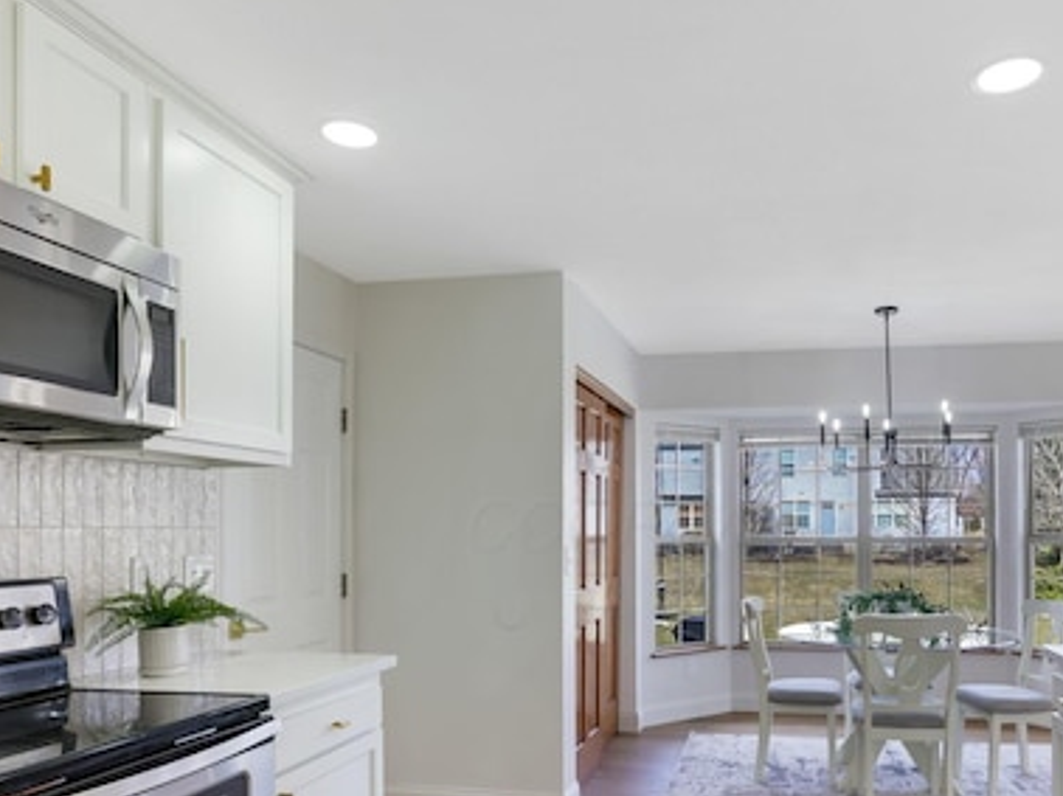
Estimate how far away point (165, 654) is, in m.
2.223
